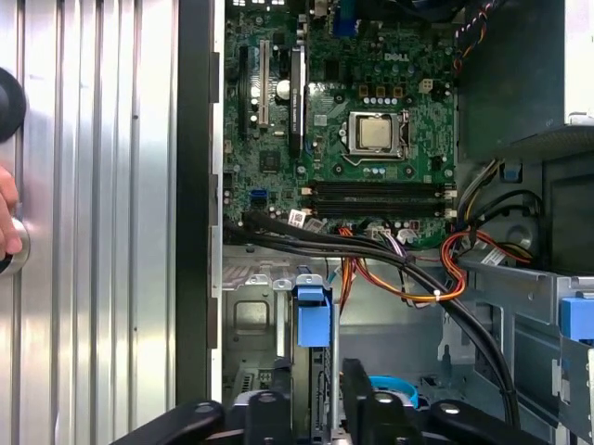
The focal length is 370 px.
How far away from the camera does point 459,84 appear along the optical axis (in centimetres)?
39.2

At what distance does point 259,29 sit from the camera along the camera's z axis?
37.6 cm

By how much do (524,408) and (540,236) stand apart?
0.664 feet

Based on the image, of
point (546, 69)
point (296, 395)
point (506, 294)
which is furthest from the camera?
point (506, 294)

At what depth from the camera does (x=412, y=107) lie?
1.268 feet

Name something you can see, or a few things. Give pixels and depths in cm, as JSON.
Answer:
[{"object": "disk", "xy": [314, 319], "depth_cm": 23.9}]

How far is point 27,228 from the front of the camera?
37.7 cm

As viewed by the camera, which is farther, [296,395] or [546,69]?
[546,69]

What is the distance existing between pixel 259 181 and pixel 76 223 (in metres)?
0.198

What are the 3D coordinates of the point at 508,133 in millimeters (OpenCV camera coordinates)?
(181, -81, 312)

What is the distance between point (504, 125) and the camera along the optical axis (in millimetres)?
317

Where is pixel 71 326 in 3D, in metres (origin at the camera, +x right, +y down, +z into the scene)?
(-0.237, 0.105, 0.381)

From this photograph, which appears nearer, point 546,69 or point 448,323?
point 546,69

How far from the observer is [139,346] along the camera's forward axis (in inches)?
15.21

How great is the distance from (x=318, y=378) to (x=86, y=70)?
0.385m

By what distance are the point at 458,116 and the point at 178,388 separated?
374mm

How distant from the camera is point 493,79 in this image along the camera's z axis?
1.088 ft

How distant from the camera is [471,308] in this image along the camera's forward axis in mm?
348
